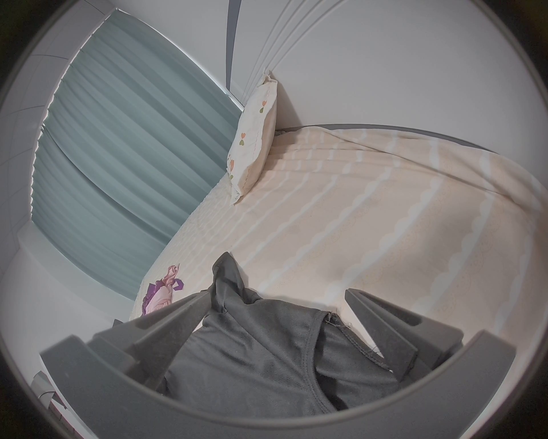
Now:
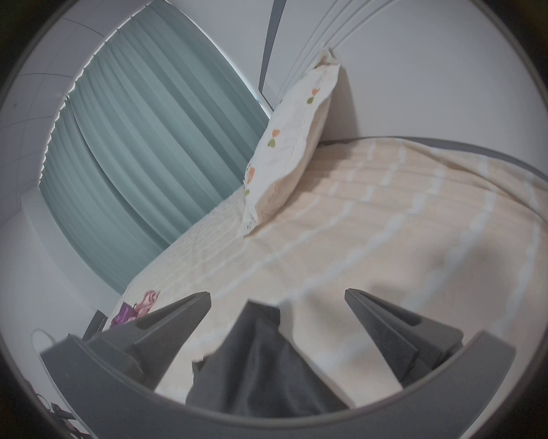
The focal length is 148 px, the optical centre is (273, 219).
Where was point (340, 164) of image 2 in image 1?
[289, 148]
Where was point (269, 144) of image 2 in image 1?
[240, 143]
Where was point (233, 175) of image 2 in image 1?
[217, 166]
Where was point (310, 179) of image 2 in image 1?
[271, 161]
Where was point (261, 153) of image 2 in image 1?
[236, 149]
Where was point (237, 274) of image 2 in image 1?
[234, 224]
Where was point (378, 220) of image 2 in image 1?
[299, 178]
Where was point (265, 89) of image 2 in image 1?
[232, 88]
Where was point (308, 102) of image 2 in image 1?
[260, 111]
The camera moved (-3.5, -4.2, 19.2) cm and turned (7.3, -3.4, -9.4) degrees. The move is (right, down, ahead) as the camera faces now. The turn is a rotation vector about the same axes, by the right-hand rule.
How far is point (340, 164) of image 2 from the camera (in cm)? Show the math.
Match in image 1: (289, 148)
Lens distortion: too large to triangulate
Estimated depth ~ 31.9 cm
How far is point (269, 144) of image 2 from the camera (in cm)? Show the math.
Match in image 1: (240, 143)
Lens distortion: too large to triangulate
Estimated depth ~ 31.2 cm
